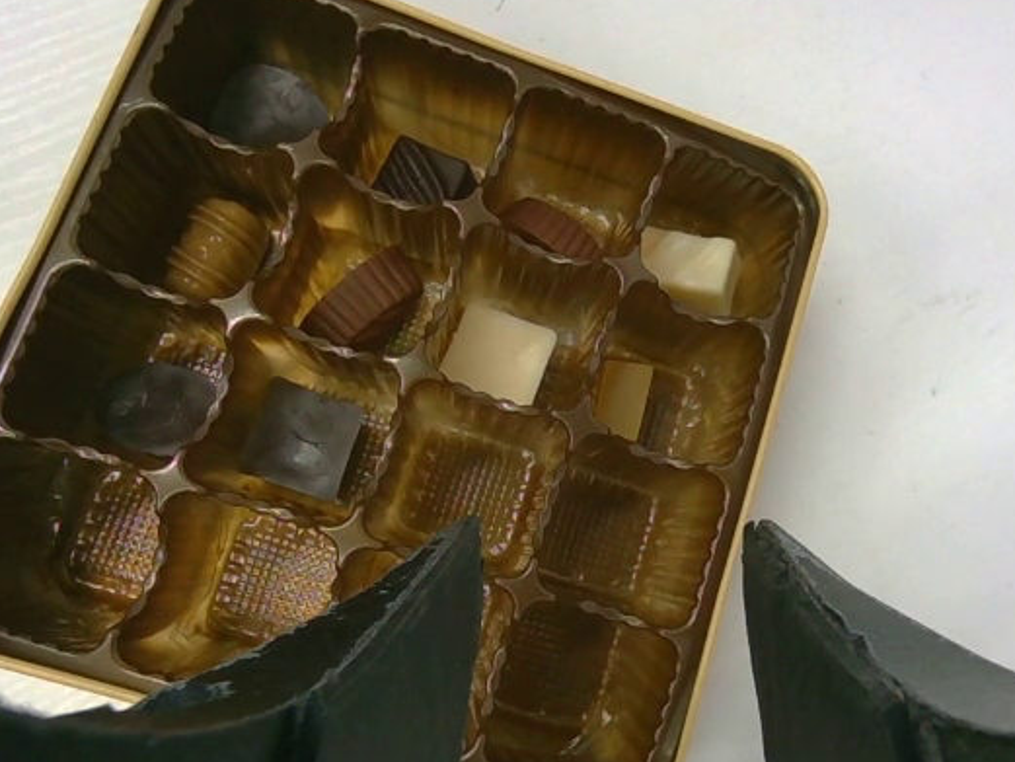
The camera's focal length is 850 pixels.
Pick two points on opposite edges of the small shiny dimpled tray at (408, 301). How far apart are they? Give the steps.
Actual size ≈ 17.9 cm
Edge pixels: (18, 283), (751, 483)
Size in the image = √((751 - 18)² + (483 - 283)²) = 760 px
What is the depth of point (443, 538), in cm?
13.0
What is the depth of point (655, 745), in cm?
20.7
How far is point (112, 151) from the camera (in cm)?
20.0
